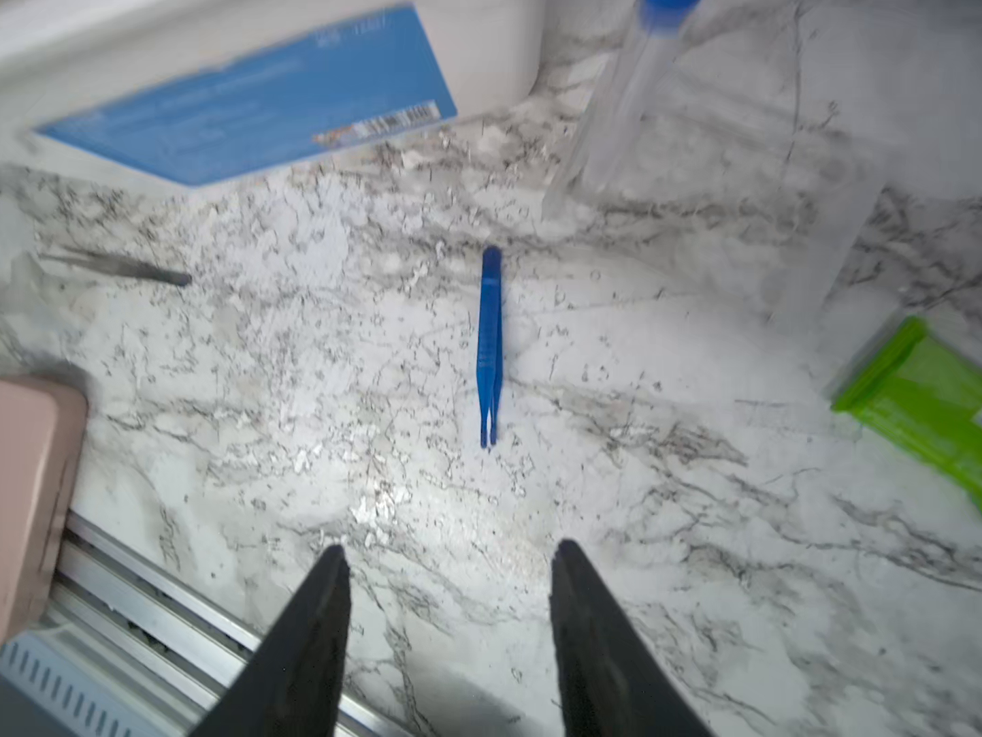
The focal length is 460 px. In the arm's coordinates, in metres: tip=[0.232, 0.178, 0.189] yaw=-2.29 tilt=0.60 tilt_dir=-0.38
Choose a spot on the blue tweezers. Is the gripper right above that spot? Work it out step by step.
Blue tweezers: pixel (489, 301)
Spot straight below the gripper: (503, 433)
Gap right in the picture ≈ -0.006 m
Gap up in the picture ≈ 0.072 m
Picture right, in the arm's axes = (cos(yaw), sin(yaw)) = (cos(-2.29), sin(-2.29)) = (-0.659, -0.752)
Picture up, in the arm's axes = (-sin(yaw), cos(yaw)) = (0.752, -0.659)
Move = gap right × picture right + gap up × picture up = -0.006 × (-0.659, -0.752) + 0.072 × (0.752, -0.659) = (0.058, -0.043) m
Goal = tip + move = (0.232, 0.178) + (0.058, -0.043) = (0.290, 0.135) m
Length of the move = √(0.058² + (-0.043)²) = 0.072 m
Lined up (within 0.02 m)? 0.072 ≥ 0.02, so no
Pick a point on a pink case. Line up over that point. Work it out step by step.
Pink case: pixel (8, 488)
Spot straight below the gripper: (503, 433)
Gap right in the picture ≈ -0.328 m
Gap up in the picture ≈ -0.039 m
Picture right, in the arm's axes = (cos(yaw), sin(yaw)) = (cos(-2.29), sin(-2.29)) = (-0.659, -0.752)
Picture up, in the arm's axes = (-sin(yaw), cos(yaw)) = (0.752, -0.659)
Move = gap right × picture right + gap up × picture up = -0.328 × (-0.659, -0.752) + (-0.039) × (0.752, -0.659) = (0.187, 0.272) m
Goal = tip + move = (0.232, 0.178) + (0.187, 0.272) = (0.419, 0.450) m
Length of the move = √(0.187² + 0.272²) = 0.330 m
Lined up already (within 0.02 m)? 0.330 ≥ 0.02, so no
